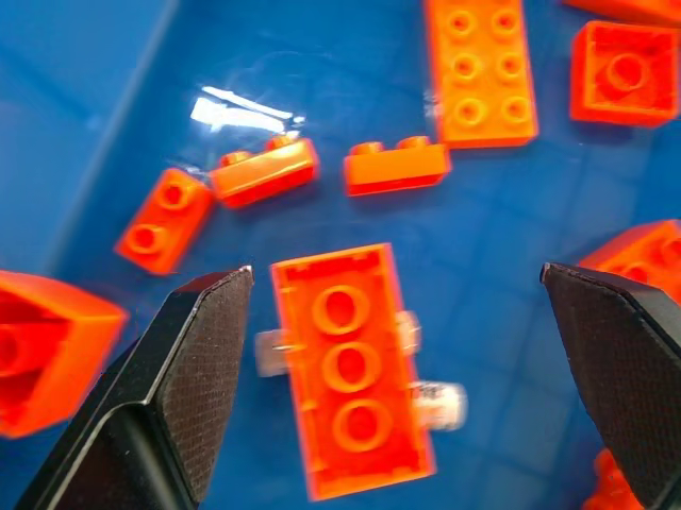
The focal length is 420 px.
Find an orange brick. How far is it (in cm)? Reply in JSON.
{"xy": [485, 108], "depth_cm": 13.7}
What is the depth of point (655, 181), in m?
0.151
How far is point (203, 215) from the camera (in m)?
0.133
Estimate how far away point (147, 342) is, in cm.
6.6
